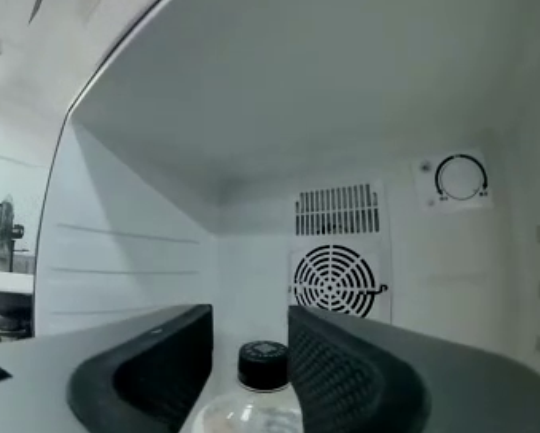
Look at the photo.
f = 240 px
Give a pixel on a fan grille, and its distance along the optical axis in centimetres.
column 336, row 280, 23 cm
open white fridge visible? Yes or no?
Yes
